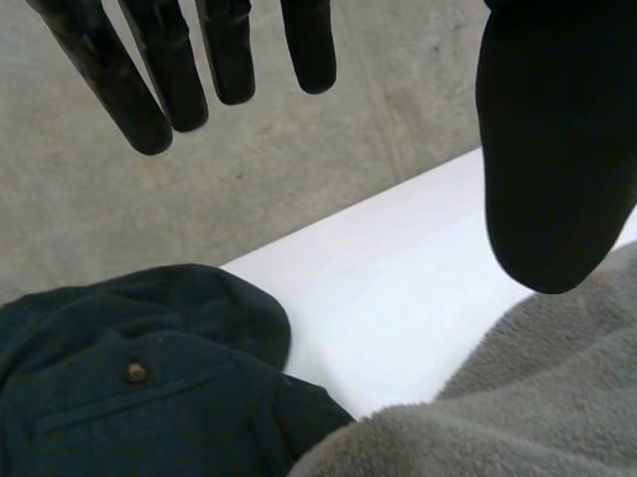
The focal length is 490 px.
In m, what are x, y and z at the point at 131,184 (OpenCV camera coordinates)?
(-0.229, -0.066, 0.588)

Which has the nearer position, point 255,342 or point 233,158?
point 255,342

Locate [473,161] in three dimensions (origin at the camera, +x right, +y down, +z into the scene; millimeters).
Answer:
(210, -105, 660)

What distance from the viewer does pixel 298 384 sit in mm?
314

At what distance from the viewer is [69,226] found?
1.912 ft

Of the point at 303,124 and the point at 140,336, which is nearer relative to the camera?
the point at 140,336

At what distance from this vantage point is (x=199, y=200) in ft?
2.024

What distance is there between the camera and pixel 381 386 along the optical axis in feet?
1.097

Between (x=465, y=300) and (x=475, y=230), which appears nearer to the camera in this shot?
(x=465, y=300)

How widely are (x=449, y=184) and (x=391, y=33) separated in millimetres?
209

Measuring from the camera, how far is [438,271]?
0.437 metres

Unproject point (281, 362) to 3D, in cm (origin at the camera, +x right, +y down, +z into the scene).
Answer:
(-2.9, 9.7, 38.2)

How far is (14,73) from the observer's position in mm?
516

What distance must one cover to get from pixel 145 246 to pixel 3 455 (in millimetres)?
382

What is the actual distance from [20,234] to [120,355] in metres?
0.348

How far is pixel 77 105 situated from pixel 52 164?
76 millimetres

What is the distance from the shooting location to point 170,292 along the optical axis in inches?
18.84

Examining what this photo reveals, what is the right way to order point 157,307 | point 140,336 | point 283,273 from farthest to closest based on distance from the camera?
point 283,273 > point 157,307 > point 140,336

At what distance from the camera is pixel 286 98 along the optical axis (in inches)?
23.91

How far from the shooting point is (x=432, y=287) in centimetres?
41.8

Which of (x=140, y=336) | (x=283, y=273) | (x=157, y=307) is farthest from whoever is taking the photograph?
(x=283, y=273)

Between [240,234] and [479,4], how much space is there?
441 millimetres

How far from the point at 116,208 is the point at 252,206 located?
0.554 ft
